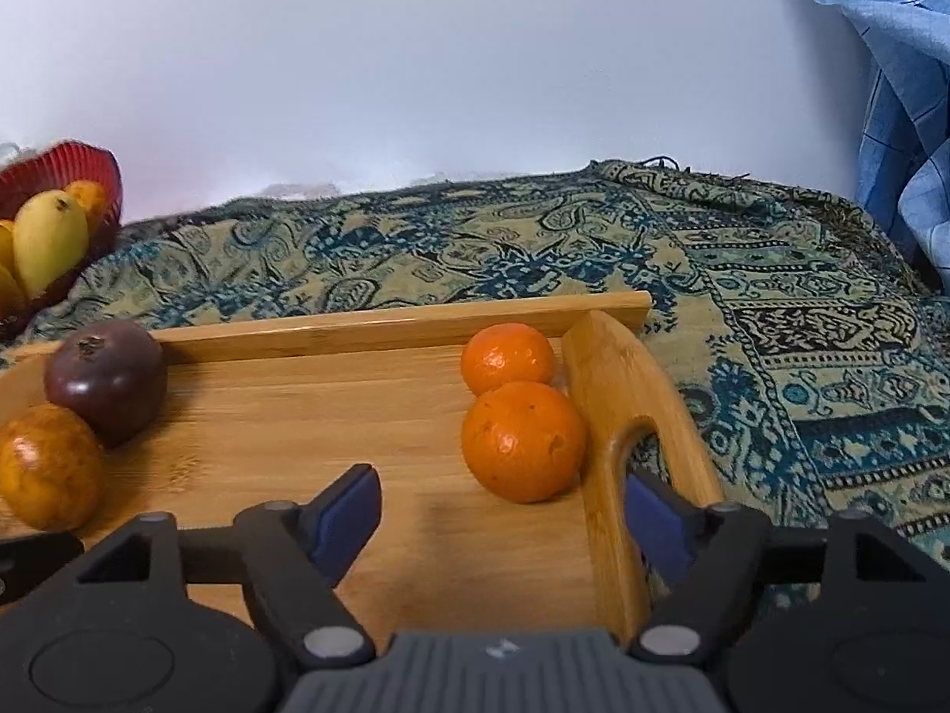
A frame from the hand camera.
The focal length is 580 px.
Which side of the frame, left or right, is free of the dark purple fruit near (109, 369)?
right
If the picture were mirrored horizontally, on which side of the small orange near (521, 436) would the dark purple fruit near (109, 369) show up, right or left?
right
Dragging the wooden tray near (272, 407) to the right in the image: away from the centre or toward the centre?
toward the centre
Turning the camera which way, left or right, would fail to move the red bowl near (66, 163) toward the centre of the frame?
right
